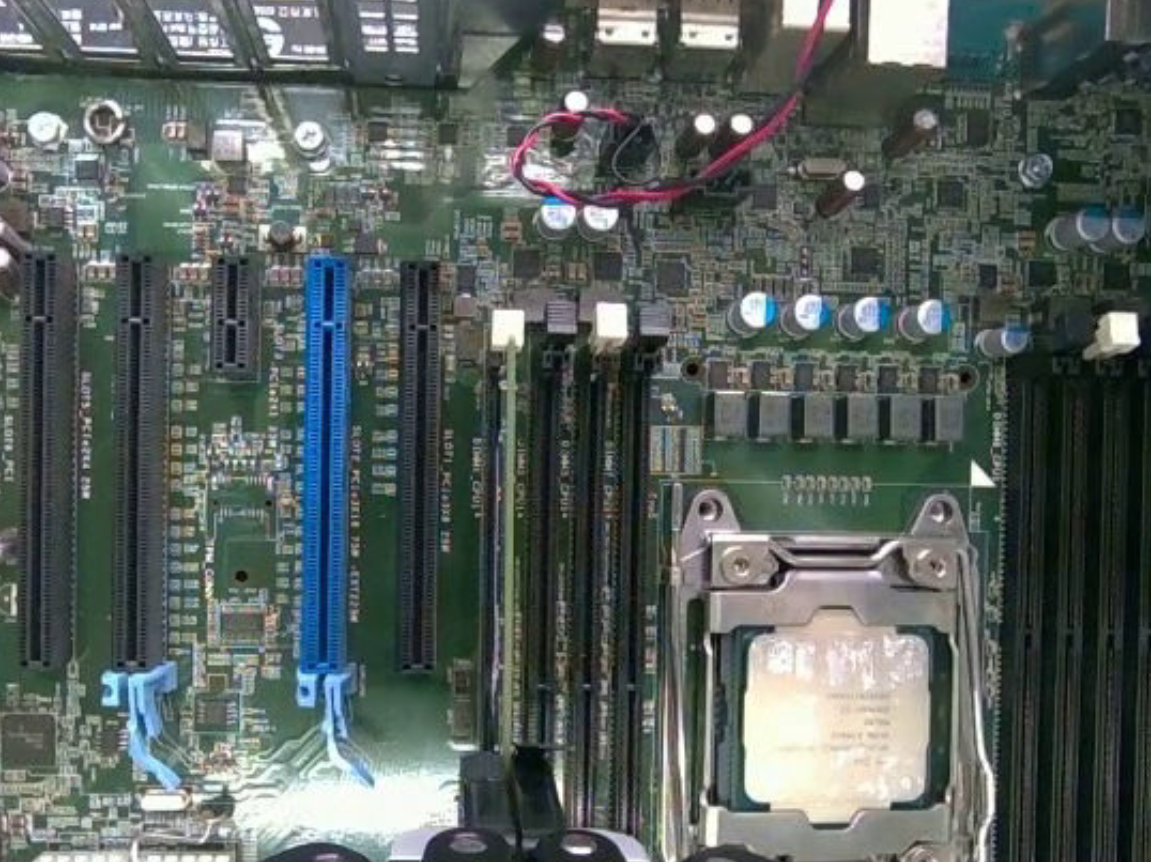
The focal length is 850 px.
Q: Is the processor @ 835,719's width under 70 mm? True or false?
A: True.
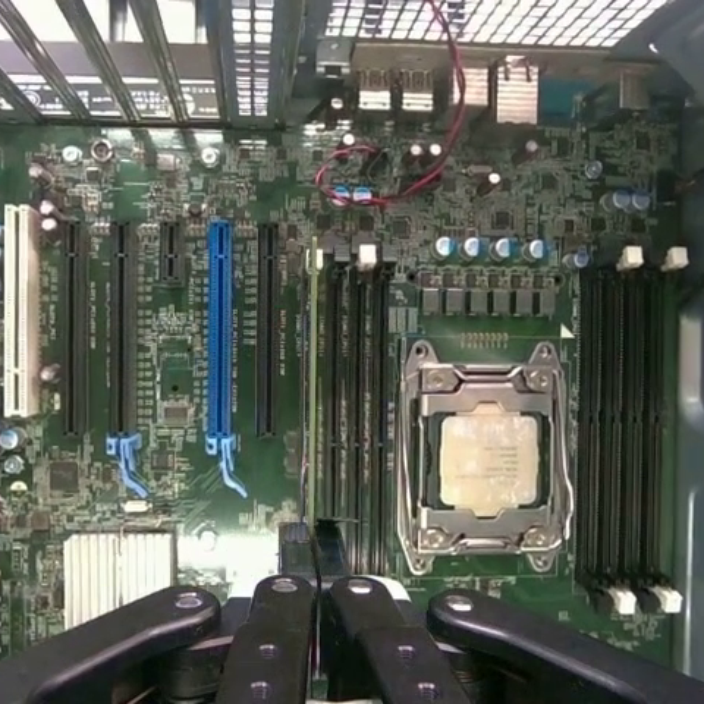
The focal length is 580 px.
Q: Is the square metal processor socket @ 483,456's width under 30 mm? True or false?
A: False.
